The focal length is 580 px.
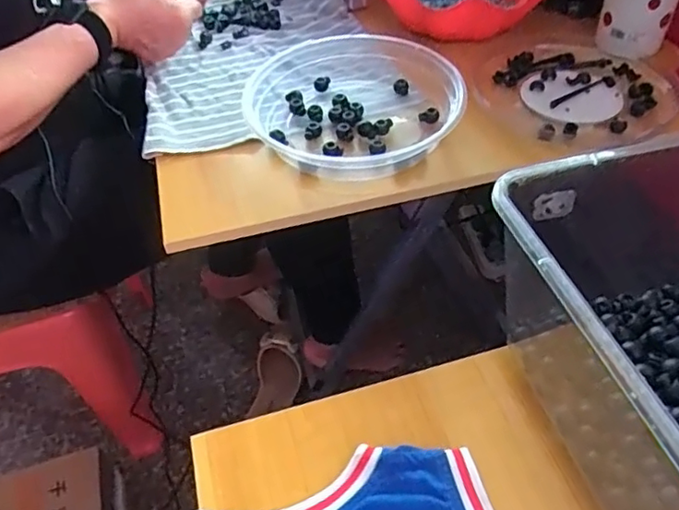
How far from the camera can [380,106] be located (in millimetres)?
625

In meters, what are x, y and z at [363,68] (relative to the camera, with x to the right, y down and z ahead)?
(0.028, -0.218, 0.679)

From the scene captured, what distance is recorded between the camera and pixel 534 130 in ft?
2.000

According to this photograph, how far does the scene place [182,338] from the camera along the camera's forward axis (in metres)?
1.077

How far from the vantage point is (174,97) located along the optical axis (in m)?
0.646

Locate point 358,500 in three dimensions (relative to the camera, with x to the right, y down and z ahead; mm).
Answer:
(12, 150, 355)

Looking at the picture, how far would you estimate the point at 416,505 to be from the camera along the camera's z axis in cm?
35.3

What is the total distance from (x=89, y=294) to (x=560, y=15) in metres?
0.762

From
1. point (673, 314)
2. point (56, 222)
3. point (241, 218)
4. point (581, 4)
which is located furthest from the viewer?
point (581, 4)

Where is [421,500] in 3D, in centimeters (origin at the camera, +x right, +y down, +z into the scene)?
(5.0, 15.0, 35.4)

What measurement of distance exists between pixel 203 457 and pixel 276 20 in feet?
2.002

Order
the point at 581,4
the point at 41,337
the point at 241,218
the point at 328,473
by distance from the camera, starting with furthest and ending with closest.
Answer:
the point at 581,4, the point at 41,337, the point at 241,218, the point at 328,473

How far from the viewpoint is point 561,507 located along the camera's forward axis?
36.4 centimetres

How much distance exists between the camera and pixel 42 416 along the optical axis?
3.307 feet

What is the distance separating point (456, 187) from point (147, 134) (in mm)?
304

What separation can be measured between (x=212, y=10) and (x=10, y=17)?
27.1cm

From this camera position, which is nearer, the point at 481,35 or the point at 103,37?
the point at 103,37

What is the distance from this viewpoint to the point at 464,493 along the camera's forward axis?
1.173 ft

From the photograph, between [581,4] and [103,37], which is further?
[581,4]

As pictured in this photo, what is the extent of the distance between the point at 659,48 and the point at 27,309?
0.874 meters

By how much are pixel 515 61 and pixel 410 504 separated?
553 millimetres

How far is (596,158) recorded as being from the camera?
1.232 feet

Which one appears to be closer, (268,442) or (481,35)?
(268,442)
